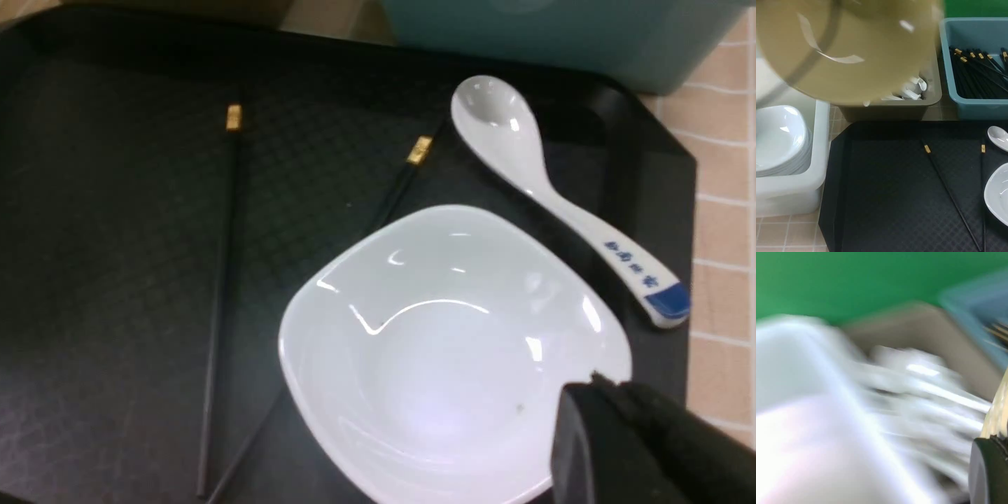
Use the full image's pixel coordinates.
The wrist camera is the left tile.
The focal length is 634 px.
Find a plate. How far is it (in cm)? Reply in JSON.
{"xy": [443, 336], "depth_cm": 28.0}
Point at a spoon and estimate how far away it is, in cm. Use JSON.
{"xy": [561, 203], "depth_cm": 30.0}
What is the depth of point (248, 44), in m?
0.385
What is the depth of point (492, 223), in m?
0.279
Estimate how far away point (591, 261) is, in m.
0.304
